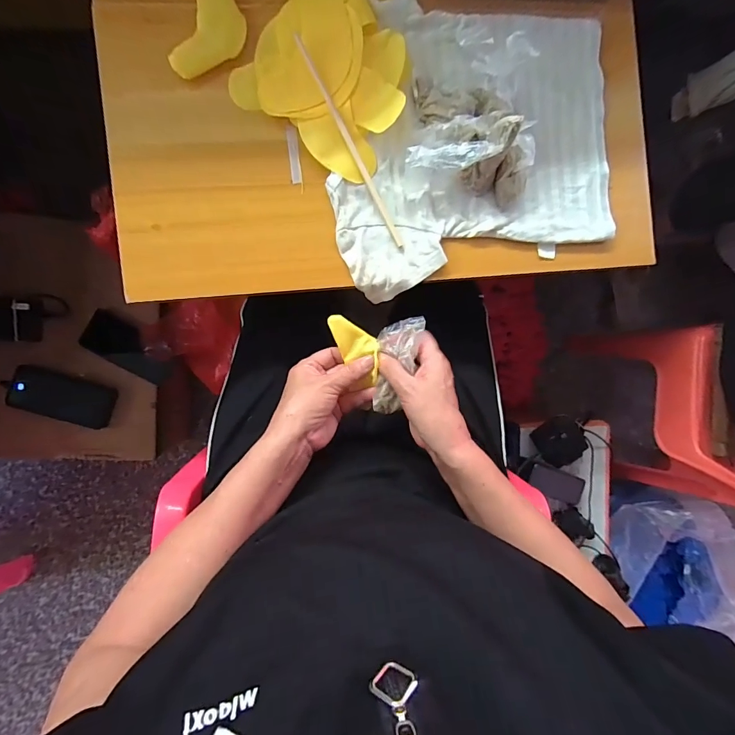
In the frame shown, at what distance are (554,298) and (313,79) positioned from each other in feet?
2.548

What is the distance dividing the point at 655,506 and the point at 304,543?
906mm

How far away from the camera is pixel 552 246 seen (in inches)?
17.26

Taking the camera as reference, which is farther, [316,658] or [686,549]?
[686,549]

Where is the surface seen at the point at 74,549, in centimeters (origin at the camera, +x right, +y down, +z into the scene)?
(-64.8, 40.4, 84.3)

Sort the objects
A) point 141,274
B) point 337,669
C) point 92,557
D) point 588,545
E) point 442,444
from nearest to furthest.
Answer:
point 337,669 → point 442,444 → point 141,274 → point 588,545 → point 92,557

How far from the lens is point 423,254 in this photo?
41.7cm

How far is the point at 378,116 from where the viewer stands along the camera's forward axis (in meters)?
0.398

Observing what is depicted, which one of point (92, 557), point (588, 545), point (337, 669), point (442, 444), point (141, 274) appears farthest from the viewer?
point (92, 557)

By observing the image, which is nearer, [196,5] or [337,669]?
[337,669]

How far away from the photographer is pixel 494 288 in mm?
849

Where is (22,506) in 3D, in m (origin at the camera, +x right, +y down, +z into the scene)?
(-0.762, 0.308, 0.841)

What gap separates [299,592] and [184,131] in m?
0.435

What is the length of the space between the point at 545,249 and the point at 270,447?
373 mm

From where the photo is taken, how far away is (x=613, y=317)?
0.934 m

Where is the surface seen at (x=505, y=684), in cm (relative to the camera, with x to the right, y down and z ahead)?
(6.5, 14.8, 17.8)

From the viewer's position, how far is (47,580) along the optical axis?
0.835 meters

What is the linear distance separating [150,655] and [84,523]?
845 millimetres

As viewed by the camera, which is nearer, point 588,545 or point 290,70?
point 290,70

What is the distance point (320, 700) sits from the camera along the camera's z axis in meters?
0.174

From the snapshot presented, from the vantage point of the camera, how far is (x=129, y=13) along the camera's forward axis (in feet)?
1.215

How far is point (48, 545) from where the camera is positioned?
841mm

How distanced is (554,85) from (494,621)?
539 millimetres
